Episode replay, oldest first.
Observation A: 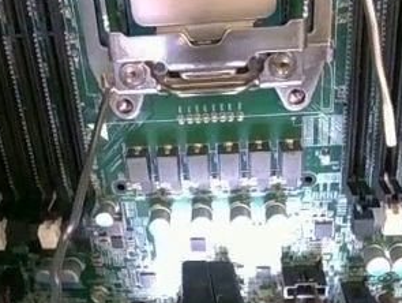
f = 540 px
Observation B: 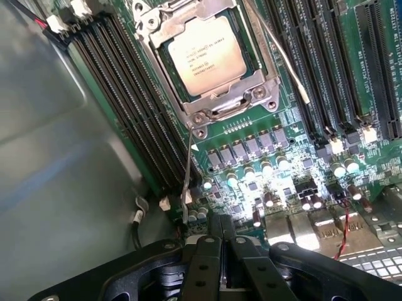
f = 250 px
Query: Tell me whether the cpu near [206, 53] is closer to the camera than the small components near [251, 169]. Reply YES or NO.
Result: YES
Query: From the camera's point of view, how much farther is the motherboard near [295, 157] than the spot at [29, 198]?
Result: 6.8 cm
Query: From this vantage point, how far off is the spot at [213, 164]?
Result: 19.3 cm
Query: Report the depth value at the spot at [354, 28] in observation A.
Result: 16.0 cm
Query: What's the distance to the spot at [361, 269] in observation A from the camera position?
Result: 20.9 cm
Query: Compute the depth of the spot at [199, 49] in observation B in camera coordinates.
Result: 15.8 cm
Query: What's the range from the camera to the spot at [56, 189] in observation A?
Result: 18.9 cm
